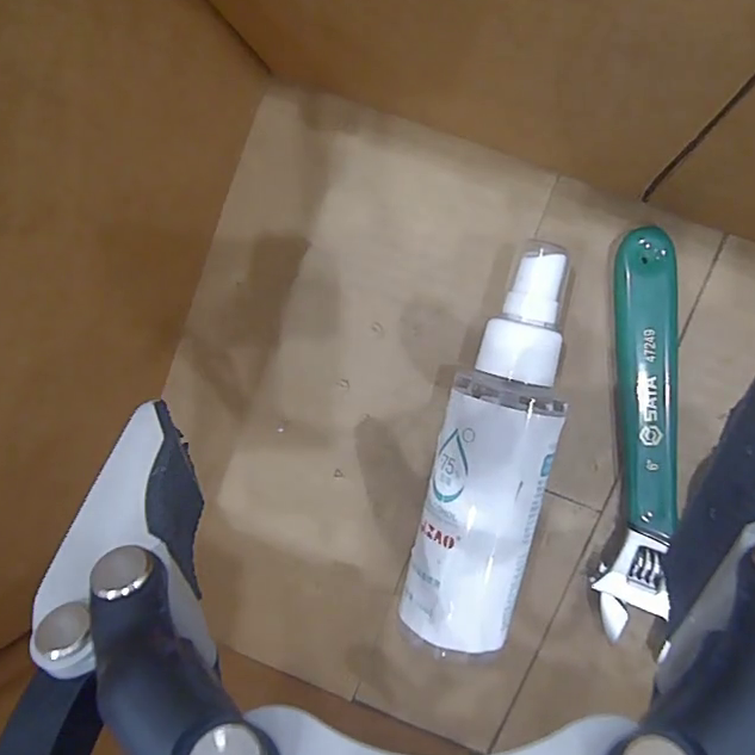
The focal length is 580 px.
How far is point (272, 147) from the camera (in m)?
0.213
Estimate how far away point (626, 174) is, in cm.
18.2
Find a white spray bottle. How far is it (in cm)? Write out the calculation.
Pixel: (505, 419)
Opposite edges: (442, 651), (549, 244)
Size in pixels = sqrt((549 - 442)^2 + (651 - 244)^2) = 421 px
Physical size ≈ 13.5 cm
Depth = focal length * physical size / size in pixels = 580 * 13.5 / 421 = 18.6 cm
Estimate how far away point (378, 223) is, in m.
0.211
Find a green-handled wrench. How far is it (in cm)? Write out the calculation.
Pixel: (648, 258)
Opposite edges: (631, 605), (656, 228)
Size in pixels = sqrt((656 - 631)^2 + (605 - 228)^2) = 378 px
Physical size ≈ 13.3 cm
Depth = focal length * physical size / size in pixels = 580 * 13.3 / 378 = 20.4 cm
